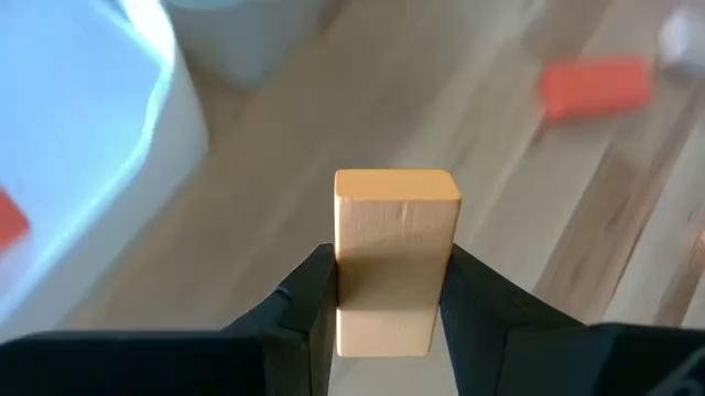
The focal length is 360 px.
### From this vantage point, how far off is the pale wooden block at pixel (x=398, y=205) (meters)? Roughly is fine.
0.08

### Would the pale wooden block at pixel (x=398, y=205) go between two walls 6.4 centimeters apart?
yes

